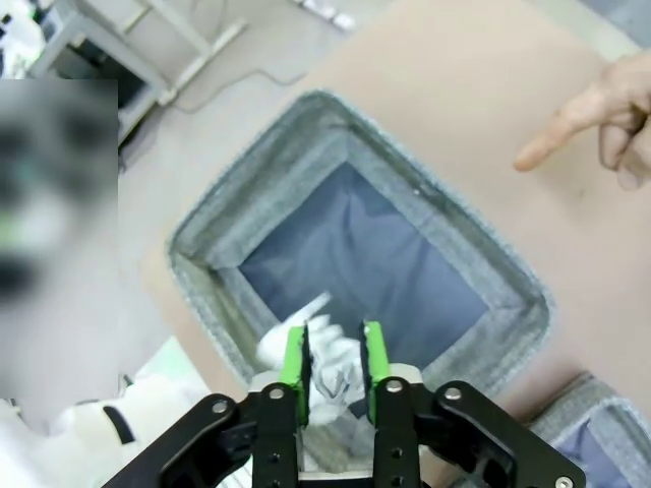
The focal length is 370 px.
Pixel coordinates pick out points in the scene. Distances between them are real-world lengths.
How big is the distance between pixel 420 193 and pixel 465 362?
159 millimetres

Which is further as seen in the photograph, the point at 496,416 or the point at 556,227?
the point at 556,227

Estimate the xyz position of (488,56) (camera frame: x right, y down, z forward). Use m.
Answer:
(0.187, -0.221, 0.351)

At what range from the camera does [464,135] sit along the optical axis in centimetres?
34.8

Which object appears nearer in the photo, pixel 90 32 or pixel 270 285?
pixel 270 285

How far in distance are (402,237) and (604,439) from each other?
289 millimetres

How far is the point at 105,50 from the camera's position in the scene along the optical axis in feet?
4.226

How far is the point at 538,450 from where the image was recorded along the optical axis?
69 mm

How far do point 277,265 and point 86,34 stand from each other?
155.2cm

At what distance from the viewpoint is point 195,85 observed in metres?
1.650

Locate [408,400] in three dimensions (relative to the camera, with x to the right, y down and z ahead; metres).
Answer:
(0.024, 0.042, 0.097)

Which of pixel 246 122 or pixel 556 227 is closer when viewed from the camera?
pixel 556 227

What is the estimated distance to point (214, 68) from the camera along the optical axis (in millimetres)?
1631

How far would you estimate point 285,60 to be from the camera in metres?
1.494

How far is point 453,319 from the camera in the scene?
318 mm

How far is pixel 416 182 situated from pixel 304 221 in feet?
0.395

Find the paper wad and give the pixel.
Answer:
(323, 358)

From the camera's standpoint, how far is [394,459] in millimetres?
77
